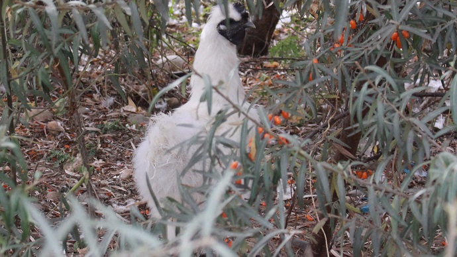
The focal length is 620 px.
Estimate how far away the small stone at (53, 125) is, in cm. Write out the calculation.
Edge pixels: (45, 125), (63, 127)
Real span ≈ 15.0 cm
Span in pixels = sqrt((63 - 45)^2 + (127 - 125)^2) = 18 px
Depth = focal length * real span / span in pixels = 620 * 15.0 / 18 = 516.7 cm
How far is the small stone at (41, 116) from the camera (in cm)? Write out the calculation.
Edge pixels: (28, 114), (52, 115)
Real span ≈ 22.2 cm
Span in pixels = sqrt((52 - 28)^2 + (115 - 114)^2) = 24 px
Depth = focal length * real span / span in pixels = 620 * 22.2 / 24 = 573.5 cm
